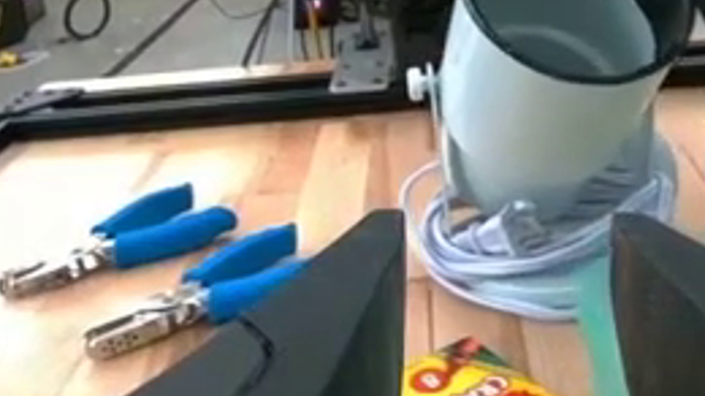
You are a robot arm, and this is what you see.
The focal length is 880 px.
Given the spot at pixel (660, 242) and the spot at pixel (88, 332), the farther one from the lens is the spot at pixel (88, 332).
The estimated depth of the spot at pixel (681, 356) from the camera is 8.3 centimeters.
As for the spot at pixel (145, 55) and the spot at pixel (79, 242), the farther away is the spot at pixel (145, 55).
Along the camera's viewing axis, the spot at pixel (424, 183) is 58.8 centimeters out.
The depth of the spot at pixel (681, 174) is 56.4 centimeters.
